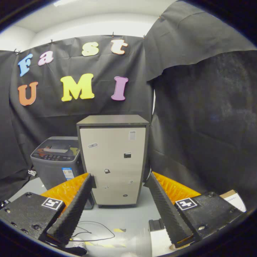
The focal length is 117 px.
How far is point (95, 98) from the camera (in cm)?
113.7
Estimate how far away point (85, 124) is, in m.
0.578
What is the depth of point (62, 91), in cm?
103.6
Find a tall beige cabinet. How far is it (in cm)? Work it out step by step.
Pixel: (113, 162)
Endpoints: (81, 160), (146, 160)
Span in pixels = 146 - 81 = 65 px
Real span: about 38.3 cm
Distance = focal length * real span / span in pixels = 117 * 38.3 / 65 = 68.9 cm
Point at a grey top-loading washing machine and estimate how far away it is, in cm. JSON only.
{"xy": [55, 162], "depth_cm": 63.1}
